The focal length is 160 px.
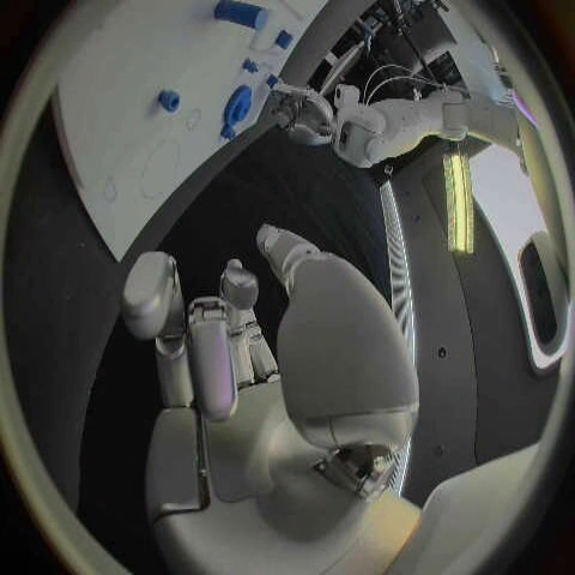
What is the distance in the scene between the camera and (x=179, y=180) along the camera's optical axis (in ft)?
0.632

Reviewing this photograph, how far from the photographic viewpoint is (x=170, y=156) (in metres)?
0.141

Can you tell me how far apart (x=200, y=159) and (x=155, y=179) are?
107mm

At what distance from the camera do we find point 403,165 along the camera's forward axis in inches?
84.37

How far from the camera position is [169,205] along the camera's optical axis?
0.718ft

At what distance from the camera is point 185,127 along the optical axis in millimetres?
132

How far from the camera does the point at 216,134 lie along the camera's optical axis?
0.690ft

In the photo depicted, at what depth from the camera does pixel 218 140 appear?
232 mm

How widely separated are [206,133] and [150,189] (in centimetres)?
11.0

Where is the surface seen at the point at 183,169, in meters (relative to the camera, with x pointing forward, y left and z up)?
(0.188, 0.147, 0.140)

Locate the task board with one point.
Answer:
(132, 133)

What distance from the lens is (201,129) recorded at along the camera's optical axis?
16.6 centimetres

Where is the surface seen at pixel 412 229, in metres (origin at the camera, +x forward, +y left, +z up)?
(1.615, -1.648, 0.591)
